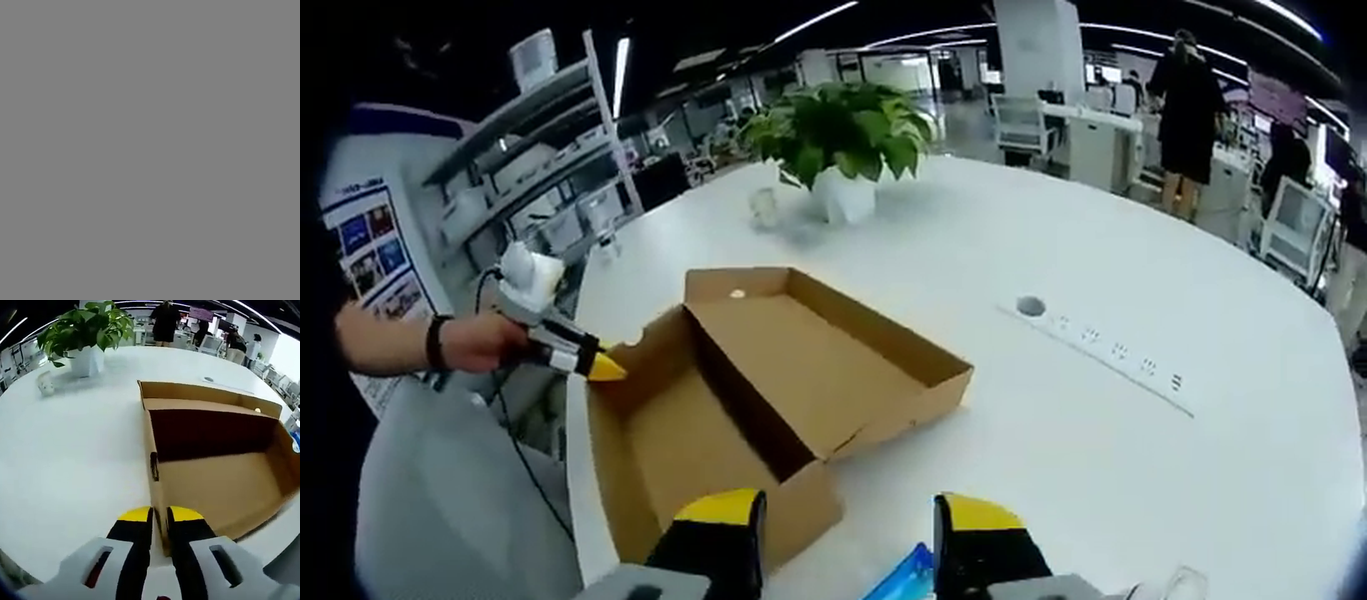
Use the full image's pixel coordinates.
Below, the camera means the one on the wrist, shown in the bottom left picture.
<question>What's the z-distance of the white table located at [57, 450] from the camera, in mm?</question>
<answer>222 millimeters</answer>
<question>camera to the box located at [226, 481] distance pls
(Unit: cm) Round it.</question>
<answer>19 centimeters</answer>
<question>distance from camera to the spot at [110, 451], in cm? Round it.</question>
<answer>23 centimeters</answer>
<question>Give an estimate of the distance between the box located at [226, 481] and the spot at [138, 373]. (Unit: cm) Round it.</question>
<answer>43 centimeters</answer>
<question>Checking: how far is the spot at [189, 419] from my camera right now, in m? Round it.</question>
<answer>0.17 meters</answer>
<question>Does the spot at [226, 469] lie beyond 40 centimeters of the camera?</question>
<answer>No</answer>
